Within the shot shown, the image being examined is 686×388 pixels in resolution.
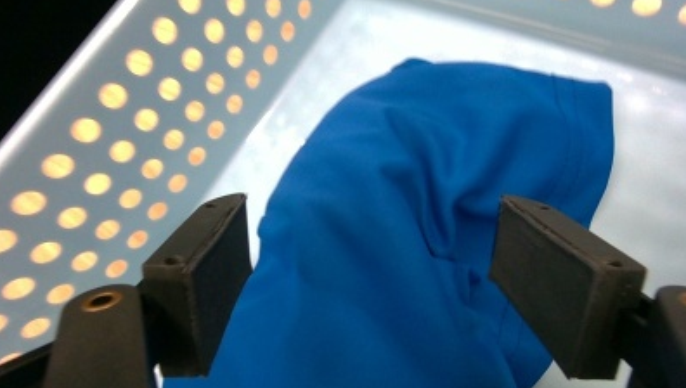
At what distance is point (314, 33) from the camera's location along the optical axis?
0.20 metres

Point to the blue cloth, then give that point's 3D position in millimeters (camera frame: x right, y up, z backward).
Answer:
[420,236], at (23, -13, -113)

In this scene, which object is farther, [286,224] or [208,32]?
[208,32]

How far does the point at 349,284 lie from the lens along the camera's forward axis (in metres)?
0.11

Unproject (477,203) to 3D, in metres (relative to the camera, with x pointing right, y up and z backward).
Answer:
(0.045, -0.003, -0.127)

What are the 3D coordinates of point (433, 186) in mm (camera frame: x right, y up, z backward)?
(29, 3, -123)

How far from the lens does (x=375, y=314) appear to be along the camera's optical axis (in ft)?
0.35

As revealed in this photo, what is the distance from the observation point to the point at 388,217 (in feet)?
0.37

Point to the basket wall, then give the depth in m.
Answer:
(99,149), 0.133 m

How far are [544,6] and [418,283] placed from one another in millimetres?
137

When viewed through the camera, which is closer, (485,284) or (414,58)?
(485,284)

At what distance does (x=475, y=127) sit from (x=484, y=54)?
64 millimetres

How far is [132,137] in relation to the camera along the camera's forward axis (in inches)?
5.58

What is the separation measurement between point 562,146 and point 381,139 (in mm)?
66

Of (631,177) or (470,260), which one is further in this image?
(631,177)

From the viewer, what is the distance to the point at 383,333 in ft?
0.34

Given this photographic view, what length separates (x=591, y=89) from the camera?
142 mm

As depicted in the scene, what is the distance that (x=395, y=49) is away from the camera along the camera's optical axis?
0.620ft

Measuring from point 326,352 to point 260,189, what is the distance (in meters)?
0.09
